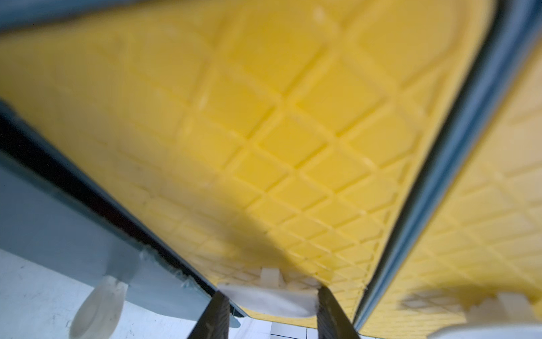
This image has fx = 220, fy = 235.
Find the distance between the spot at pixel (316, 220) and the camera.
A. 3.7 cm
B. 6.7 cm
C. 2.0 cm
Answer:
B
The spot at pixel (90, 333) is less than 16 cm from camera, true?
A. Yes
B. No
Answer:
A
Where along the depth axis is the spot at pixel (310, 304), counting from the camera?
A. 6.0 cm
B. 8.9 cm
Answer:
B
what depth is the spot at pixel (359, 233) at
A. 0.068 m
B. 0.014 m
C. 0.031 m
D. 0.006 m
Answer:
A
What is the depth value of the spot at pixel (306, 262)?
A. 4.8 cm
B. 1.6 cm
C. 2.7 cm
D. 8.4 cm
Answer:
D
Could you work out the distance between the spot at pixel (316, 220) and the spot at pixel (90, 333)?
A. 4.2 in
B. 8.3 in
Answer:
A
